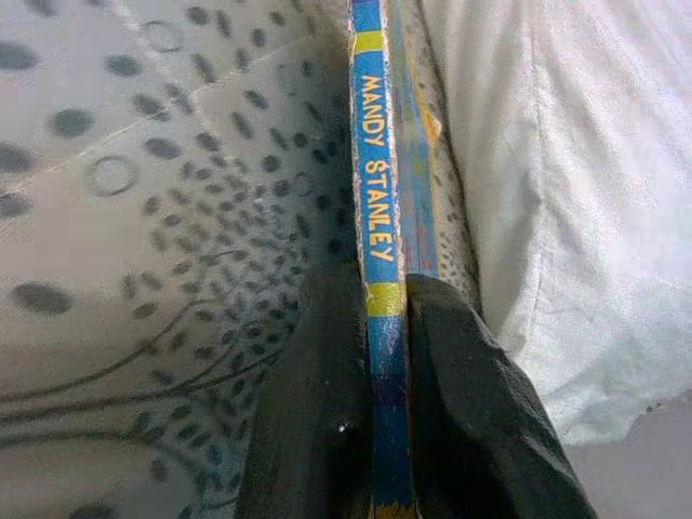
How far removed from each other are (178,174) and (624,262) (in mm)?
226

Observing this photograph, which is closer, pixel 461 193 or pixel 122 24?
pixel 122 24

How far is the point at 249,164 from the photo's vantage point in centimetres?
10.5

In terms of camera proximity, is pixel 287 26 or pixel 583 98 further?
pixel 583 98

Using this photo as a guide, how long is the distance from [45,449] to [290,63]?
0.352 feet

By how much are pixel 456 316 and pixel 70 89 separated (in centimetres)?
7.5

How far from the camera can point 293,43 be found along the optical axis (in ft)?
0.422

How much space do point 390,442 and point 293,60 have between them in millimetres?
106

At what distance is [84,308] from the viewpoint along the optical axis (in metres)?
0.071

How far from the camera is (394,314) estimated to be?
0.078 meters

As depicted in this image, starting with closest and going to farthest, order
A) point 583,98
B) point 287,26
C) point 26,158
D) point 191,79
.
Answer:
point 26,158 < point 191,79 < point 287,26 < point 583,98

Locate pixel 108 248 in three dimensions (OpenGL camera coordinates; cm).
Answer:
(-4.1, 0.2, -7.5)

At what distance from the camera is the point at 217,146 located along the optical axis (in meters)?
0.098

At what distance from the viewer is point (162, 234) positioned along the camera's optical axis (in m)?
0.084

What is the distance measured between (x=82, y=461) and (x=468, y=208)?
0.235 meters

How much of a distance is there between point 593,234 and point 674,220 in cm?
3.6

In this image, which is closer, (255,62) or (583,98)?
(255,62)

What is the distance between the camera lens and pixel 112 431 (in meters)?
0.072

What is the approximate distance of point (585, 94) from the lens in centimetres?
24.1

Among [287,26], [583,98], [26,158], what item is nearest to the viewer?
[26,158]

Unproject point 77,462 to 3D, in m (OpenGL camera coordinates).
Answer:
(-0.042, -0.031, -0.067)

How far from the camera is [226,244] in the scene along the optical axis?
9.6 centimetres

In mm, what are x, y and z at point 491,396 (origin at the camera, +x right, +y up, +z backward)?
(19, -19, -60)
